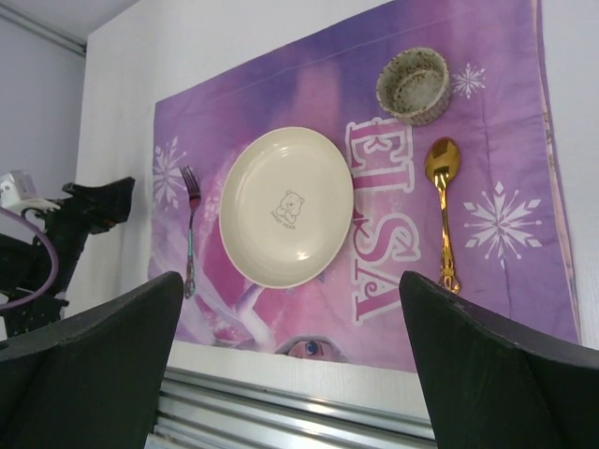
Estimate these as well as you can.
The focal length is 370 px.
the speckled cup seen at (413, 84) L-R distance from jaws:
Right by 12.8 centimeters.
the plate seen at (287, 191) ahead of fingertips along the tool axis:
25.8 centimeters.
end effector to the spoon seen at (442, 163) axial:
20.5 centimeters.
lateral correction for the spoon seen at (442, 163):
Right.
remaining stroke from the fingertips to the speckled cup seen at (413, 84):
29.2 centimeters.
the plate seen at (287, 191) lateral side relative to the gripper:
Left.
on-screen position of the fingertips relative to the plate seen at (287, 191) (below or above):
Below.
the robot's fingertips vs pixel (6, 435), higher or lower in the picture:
Higher.
